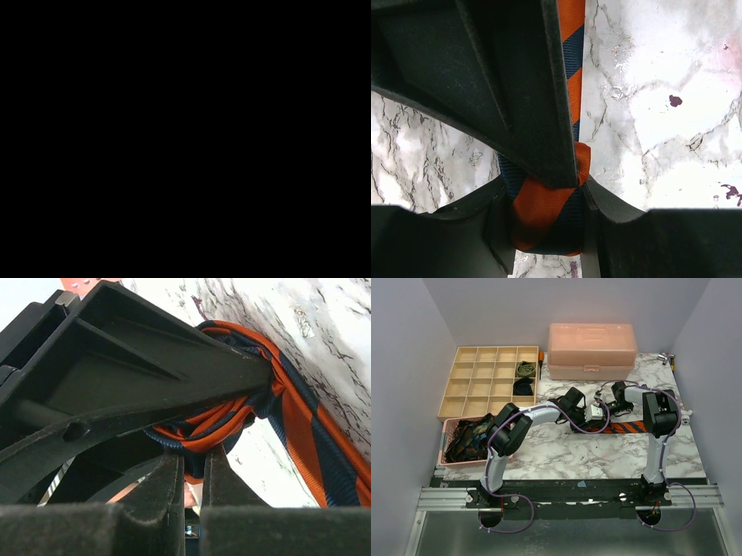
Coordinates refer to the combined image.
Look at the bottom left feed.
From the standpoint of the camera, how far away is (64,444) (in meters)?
0.11

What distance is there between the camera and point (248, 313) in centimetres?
14.4

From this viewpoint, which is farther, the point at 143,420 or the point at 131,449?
the point at 131,449

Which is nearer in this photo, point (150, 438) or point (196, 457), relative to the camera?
point (196, 457)

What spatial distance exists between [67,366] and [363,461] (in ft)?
0.37

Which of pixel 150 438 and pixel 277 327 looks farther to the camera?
pixel 150 438

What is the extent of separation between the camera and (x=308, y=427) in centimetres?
12.1

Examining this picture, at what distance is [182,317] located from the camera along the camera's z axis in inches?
10.18

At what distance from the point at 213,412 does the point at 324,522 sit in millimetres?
101

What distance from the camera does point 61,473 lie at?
0.522 feet

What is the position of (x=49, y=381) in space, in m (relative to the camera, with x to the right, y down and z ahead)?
(-0.050, -0.013, 0.123)

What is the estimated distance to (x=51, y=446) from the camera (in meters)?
0.11

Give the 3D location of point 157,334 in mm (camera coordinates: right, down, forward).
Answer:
(-12, -36, 142)

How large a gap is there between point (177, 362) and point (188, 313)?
114mm

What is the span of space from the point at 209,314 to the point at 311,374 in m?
0.10

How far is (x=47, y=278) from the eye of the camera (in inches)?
30.01

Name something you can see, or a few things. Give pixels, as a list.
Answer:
- tie [221, 421]

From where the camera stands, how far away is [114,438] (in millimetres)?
163
